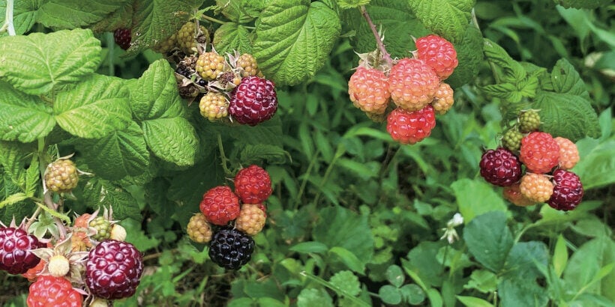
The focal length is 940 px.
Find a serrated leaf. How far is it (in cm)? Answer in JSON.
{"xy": [94, 107], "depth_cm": 23.8}
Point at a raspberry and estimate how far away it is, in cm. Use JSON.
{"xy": [113, 269], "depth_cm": 22.4}
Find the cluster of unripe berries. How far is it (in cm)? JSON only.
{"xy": [407, 89], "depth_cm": 24.7}
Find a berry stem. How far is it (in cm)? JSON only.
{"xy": [376, 37], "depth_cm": 26.1}
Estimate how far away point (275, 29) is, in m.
0.27
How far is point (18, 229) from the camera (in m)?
0.23
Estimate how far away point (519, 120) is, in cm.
31.5
